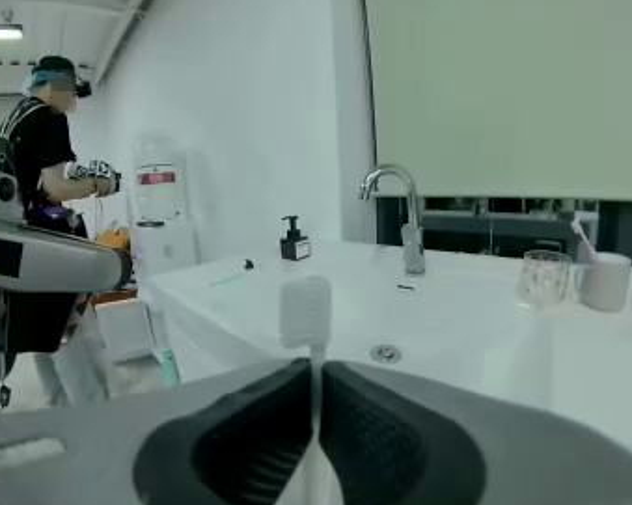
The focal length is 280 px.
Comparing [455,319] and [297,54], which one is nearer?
[455,319]

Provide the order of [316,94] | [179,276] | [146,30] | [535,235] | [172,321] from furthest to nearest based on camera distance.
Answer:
[146,30] > [535,235] > [316,94] > [179,276] > [172,321]

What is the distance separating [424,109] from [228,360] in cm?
86.8

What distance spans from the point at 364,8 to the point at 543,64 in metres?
0.656

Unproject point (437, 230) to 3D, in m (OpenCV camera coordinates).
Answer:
(0.641, -0.111, 1.423)

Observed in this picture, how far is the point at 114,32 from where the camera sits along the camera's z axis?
1977 mm

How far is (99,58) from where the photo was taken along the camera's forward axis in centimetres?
260.6

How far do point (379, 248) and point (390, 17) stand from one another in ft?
2.612

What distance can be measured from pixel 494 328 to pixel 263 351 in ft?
1.299

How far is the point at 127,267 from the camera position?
0.150 m

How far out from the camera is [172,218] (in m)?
1.450

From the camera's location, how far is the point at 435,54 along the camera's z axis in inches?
28.20

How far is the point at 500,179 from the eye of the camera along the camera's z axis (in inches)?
27.57

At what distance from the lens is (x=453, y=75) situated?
2.302 feet

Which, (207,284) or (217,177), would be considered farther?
(217,177)

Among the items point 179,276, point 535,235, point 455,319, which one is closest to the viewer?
point 455,319

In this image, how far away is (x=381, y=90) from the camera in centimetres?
86.4

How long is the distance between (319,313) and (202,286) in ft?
2.017

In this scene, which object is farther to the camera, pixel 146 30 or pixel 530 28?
pixel 146 30

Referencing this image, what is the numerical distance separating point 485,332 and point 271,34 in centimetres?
117.5

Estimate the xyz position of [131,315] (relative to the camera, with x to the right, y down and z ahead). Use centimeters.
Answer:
(-115.1, 41.8, 157.5)

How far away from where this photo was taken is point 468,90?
689 millimetres

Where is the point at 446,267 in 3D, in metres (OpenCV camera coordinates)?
(0.319, 0.040, 0.660)
